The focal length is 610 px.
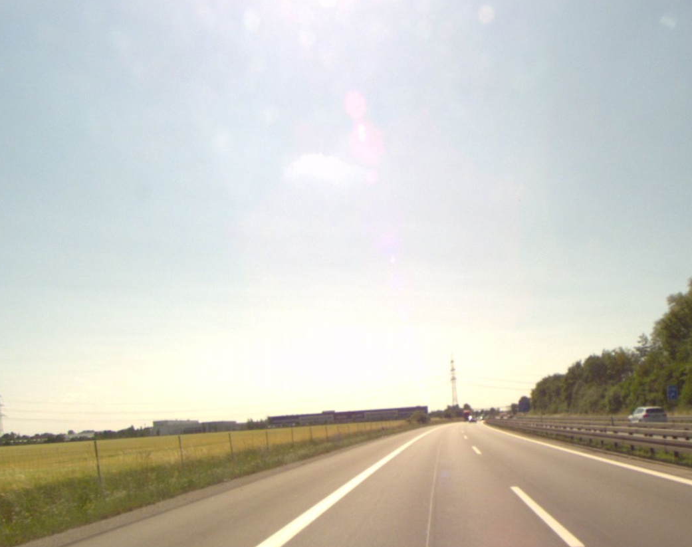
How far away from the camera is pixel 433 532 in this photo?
8.03 metres

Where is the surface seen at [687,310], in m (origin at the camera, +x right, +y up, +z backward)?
(40.70, -4.00, -68.50)

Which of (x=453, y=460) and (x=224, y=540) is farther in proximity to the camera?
(x=453, y=460)

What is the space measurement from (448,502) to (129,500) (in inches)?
283

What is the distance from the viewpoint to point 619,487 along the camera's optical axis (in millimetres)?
11312

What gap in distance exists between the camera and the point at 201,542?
822 centimetres

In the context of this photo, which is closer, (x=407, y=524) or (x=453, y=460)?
(x=407, y=524)

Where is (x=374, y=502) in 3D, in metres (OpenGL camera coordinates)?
(0.54, -4.46, -11.33)

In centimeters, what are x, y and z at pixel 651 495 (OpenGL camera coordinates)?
(562, -397, -992)

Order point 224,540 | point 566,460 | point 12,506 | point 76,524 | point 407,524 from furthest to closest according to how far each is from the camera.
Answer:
point 566,460, point 12,506, point 76,524, point 407,524, point 224,540

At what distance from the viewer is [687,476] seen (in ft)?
41.2

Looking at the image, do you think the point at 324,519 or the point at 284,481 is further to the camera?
the point at 284,481

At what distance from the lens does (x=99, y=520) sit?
11.1 metres

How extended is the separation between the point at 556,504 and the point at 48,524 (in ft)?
28.9

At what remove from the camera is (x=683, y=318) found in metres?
68.3

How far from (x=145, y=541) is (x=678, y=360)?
68.8 m

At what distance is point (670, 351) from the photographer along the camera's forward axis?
67.9 metres

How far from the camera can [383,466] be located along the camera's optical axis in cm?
1946

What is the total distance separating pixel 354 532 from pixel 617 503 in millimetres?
4692

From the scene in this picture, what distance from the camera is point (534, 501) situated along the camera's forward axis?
33.4ft

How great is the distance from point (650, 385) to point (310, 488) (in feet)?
228

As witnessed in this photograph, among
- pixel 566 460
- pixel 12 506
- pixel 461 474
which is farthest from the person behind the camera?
pixel 566 460

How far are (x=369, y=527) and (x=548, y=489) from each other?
496 cm
